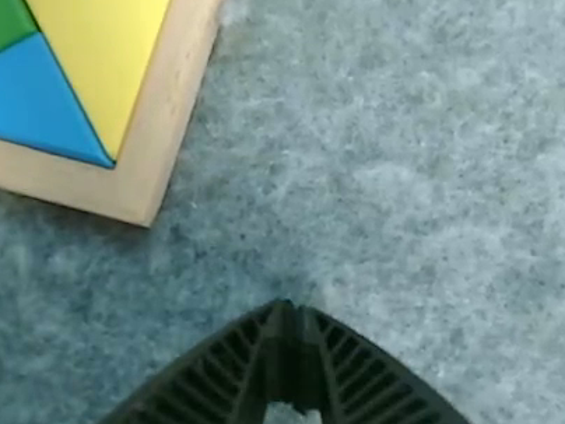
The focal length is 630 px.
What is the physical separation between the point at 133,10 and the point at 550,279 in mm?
105

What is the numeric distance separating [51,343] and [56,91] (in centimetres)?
5.1

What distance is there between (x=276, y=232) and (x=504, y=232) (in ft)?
0.161

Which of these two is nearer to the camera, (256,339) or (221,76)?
(256,339)

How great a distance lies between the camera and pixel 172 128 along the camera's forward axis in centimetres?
13.3

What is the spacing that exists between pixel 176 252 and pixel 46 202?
0.097 ft

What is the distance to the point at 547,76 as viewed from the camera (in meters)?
0.137

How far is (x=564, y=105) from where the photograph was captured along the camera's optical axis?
0.446 ft

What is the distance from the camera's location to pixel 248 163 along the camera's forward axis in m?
0.138

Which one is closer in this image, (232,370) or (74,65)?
(232,370)

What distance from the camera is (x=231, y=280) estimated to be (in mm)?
134

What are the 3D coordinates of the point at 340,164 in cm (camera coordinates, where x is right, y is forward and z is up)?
(1.3, 13.7, 1.0)

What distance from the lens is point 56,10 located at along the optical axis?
13.6 cm

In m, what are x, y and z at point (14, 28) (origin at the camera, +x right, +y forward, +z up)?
(-0.055, 0.136, 0.038)

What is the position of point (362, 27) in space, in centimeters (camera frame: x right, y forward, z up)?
(1.8, 14.1, 4.2)

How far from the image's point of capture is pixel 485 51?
0.455ft

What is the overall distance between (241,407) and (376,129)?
0.224 feet

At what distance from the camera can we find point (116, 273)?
0.445 ft

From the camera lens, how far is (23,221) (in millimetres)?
138

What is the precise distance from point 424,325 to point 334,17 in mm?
71
